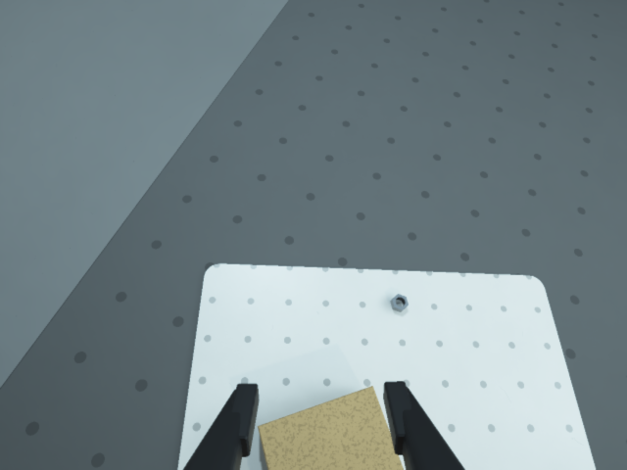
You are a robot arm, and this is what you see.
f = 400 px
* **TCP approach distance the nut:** 19.1 cm
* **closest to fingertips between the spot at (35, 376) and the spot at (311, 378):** the spot at (311, 378)
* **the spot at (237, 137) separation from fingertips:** 32.8 cm
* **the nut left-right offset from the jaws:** right 7.3 cm
